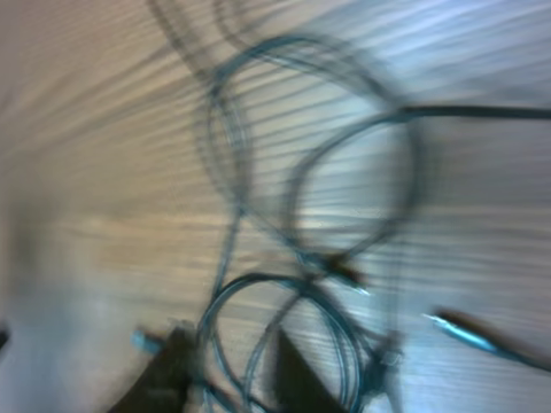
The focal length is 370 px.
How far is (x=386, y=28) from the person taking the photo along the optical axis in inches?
7.73

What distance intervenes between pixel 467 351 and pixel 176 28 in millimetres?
267

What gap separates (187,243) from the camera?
0.28 metres

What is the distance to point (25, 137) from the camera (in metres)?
0.32

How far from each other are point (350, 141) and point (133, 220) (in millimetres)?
183

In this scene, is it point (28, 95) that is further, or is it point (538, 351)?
point (28, 95)

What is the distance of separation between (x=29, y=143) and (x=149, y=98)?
14.9cm

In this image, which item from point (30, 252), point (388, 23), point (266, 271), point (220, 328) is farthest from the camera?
point (30, 252)

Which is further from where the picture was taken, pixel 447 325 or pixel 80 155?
pixel 80 155

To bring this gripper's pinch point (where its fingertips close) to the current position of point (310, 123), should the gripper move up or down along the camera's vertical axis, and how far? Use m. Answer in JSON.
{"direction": "up", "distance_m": 0.084}

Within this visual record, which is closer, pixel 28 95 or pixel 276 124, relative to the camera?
pixel 276 124

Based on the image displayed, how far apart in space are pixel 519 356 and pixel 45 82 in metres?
0.38

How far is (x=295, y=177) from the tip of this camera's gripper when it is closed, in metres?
0.15

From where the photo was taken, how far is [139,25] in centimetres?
24.5

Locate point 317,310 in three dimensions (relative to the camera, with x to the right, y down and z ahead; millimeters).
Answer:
(28, 70, 256)

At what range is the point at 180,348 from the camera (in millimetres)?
76

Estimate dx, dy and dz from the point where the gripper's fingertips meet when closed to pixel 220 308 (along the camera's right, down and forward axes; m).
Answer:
(-0.032, 0.044, 0.192)

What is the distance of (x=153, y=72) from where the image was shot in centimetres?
25.1

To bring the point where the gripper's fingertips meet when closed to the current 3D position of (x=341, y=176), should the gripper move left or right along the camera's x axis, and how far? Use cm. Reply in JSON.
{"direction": "right", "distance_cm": 4.9}

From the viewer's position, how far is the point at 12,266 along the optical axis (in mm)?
378

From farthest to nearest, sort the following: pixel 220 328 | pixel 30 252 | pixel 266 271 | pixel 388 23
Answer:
pixel 30 252
pixel 220 328
pixel 266 271
pixel 388 23

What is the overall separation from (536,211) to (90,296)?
350 millimetres

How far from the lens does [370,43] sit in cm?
20.1

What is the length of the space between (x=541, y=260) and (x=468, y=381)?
0.277 ft

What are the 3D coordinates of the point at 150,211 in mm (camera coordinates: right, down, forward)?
(-99, 4, 286)

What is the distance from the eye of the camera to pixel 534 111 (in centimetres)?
18.6

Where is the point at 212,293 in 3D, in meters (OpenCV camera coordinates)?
(-0.049, 0.067, 0.285)
